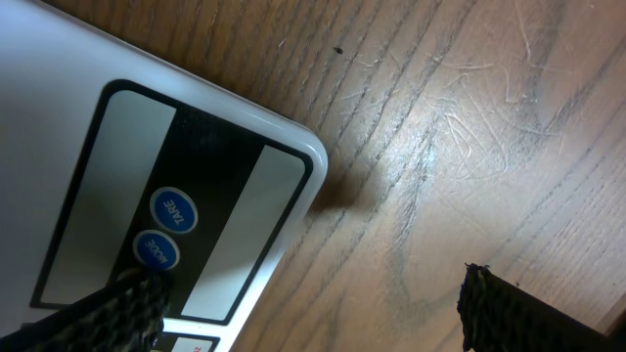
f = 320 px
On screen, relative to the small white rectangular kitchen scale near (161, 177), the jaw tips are lower.
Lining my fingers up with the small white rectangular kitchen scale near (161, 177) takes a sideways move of 3.8 cm left.
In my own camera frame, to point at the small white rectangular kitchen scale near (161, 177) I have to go up.
